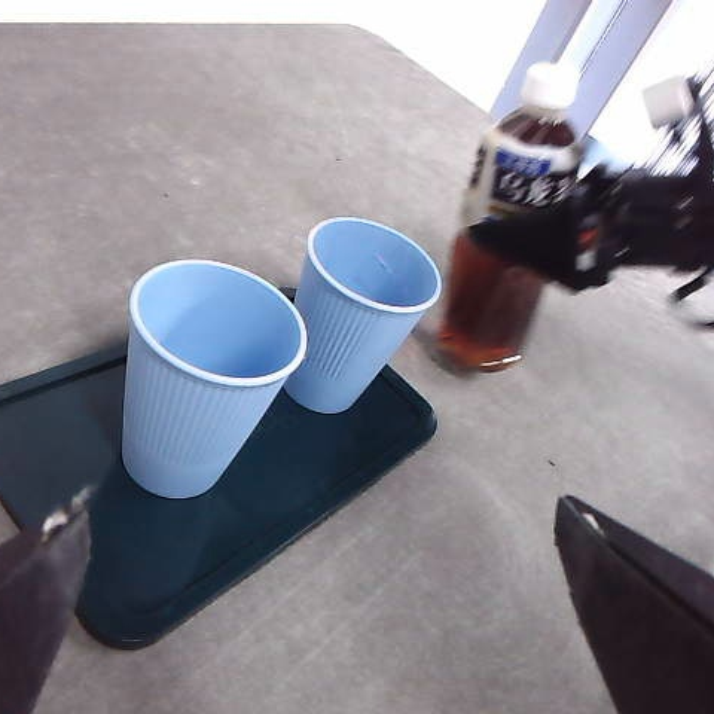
[request] Left or right: where is the dark bottle at pixel (491, 298) relative to the jaws?
A: left
B: right
[reply] B
[request] How far is the dark bottle at pixel (491, 298) beyond where the jaws currently end, along the gripper axis?
A: 13.4 cm
B: 26.6 cm
C: 37.5 cm
D: 18.8 cm
[reply] C
